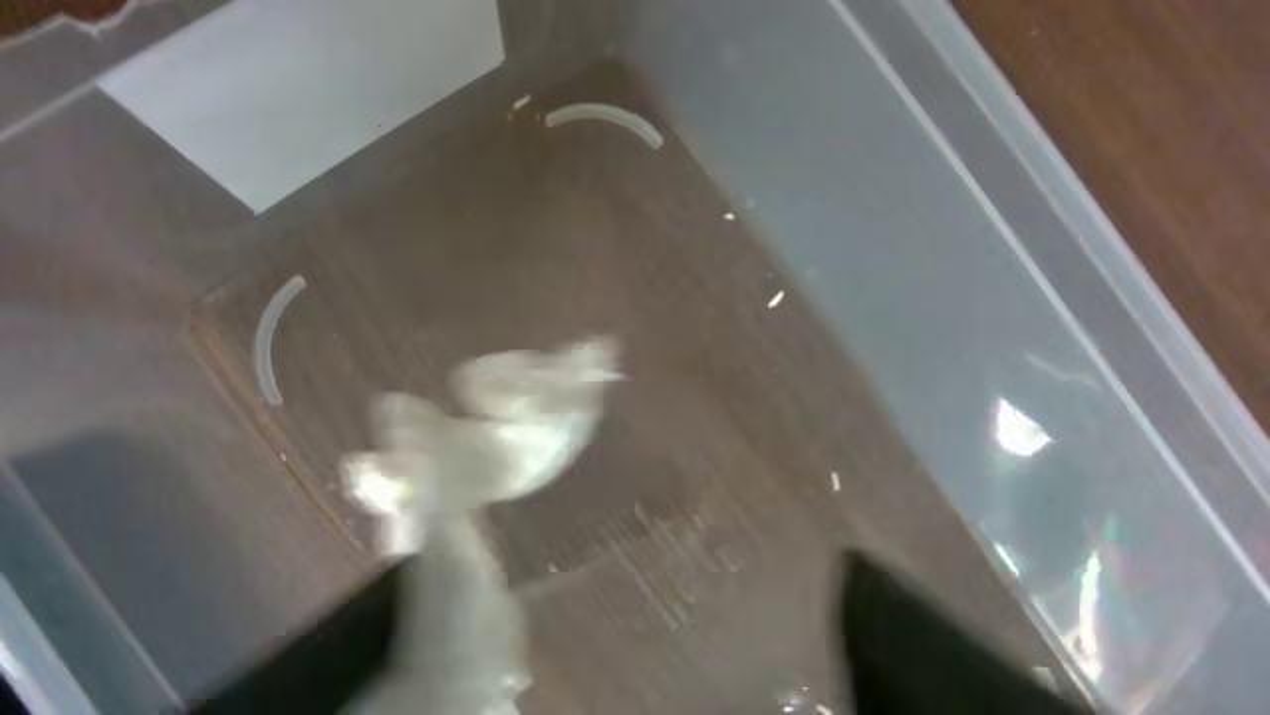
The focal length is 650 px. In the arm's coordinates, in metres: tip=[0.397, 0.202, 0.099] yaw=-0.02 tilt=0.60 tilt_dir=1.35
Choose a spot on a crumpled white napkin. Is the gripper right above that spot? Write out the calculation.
Crumpled white napkin: at (487, 447)
Going straight down, the gripper lands at: (585, 509)
Offset right in the image ≈ -0.030 m
Offset up in the image ≈ 0.018 m
Image right, in the arm's axes = (cos(yaw), sin(yaw)) = (cos(-0.02), sin(-0.02)) = (1.000, -0.020)
Image up, in the arm's axes = (-sin(yaw), cos(yaw)) = (0.020, 1.000)
Move = offset right * image right + offset up * image up = -0.030 * (1.000, -0.020) + 0.018 * (0.020, 1.000) = (-0.030, 0.019) m
Target = tip + move = (0.397, 0.202) + (-0.030, 0.019) = (0.367, 0.221) m
Distance to move = sqrt((-0.030)^2 + 0.019^2) = 0.036 m
Lined up (within 0.02 m)? 0.036 >= 0.02, so no
